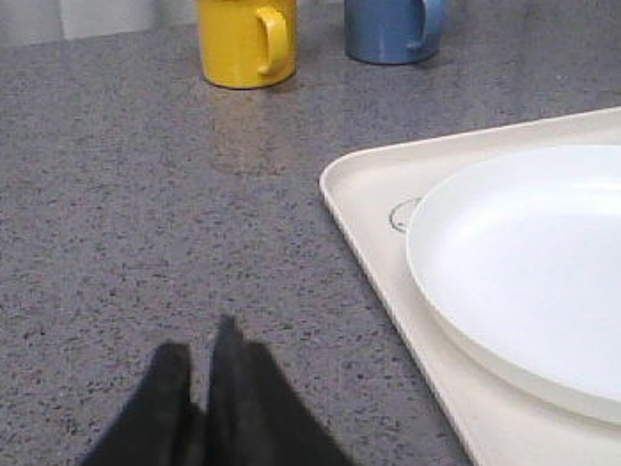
Prompt: Camera distance of the surface at (117, 190)?
Response: 48.1 cm.

Prompt: I'd like to know the distance between the surface at (463, 15) and the surface at (352, 422).
Response: 45.7 cm.

Prompt: Which would the camera see as farther away: the surface at (91, 419) or the surface at (463, 15)?
Response: The surface at (463, 15).

Prompt: How far back from the lens is the surface at (467, 240)?
Response: 42.3 cm.

Prompt: What's the z-distance of the surface at (605, 123) from the camera?
Response: 51.6 cm.

Prompt: the surface at (304, 318) further from lens than the surface at (352, 422)
Response: Yep.

Prompt: Estimate the true distance between the surface at (91, 419) and the surface at (117, 190).
Response: 18.0 cm.

